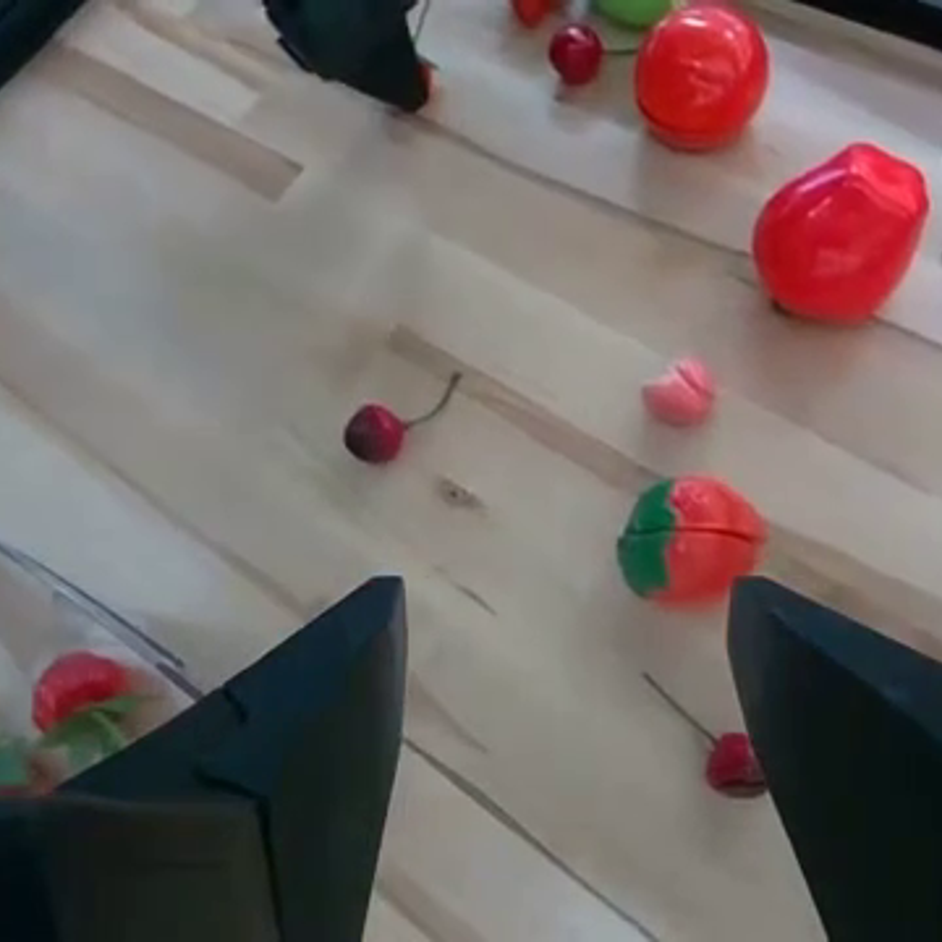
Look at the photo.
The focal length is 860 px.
**Question:** When the red strawberry near x=85, y=679 is spotted before the red-and-green strawberry near x=689, y=545 during a straight side-to-side glance across the photo, toward which side, right or left, is the glance moving?
**Answer:** right

**Question:** Should the operator aim the camera further right or left to push the red strawberry near x=85, y=679 out of the frame sooner?
**Answer:** right

**Question:** If the red-and-green strawberry near x=689, y=545 were moved to the opposite side of the gripper, would it then be to the left of the gripper from the camera's view?
**Answer:** yes

**Question:** Rejecting the object shown higher in the frame, which of the small red cherry near x=574, y=48 or the red strawberry near x=85, y=679 would be chosen?
**Answer:** the red strawberry

